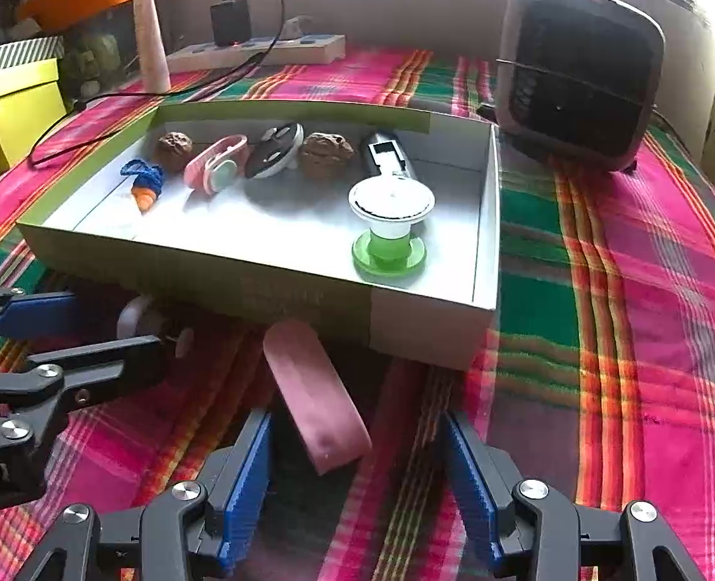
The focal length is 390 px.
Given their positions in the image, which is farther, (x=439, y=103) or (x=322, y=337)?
(x=439, y=103)

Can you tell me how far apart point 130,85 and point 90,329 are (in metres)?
0.510

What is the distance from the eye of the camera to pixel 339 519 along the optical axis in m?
0.103

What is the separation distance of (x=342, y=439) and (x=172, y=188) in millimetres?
196

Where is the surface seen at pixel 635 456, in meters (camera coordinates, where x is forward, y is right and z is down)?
(0.109, 0.106, 0.060)

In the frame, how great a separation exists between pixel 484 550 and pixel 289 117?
24.6 cm

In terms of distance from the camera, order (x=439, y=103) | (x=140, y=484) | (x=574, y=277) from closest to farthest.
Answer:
(x=140, y=484), (x=574, y=277), (x=439, y=103)

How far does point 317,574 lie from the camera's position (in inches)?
3.58

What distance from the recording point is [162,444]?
0.386 feet

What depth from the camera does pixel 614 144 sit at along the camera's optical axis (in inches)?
8.64

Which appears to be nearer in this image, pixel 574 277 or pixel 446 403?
pixel 446 403

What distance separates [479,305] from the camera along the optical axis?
0.111m

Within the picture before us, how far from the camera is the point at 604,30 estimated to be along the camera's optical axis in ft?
0.569

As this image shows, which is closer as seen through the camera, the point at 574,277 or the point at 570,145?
the point at 574,277

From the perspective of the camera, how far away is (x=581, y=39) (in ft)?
0.609

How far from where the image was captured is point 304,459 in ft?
0.382

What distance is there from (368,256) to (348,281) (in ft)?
0.175

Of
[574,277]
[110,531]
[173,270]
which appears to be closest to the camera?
[110,531]

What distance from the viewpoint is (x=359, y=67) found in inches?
15.59

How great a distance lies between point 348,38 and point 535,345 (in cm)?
57.3

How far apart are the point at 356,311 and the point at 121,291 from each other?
116mm

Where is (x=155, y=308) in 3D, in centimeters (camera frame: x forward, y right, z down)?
(13.6, -7.8, 0.6)

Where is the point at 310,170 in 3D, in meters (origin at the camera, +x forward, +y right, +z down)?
(0.208, -0.026, -0.067)
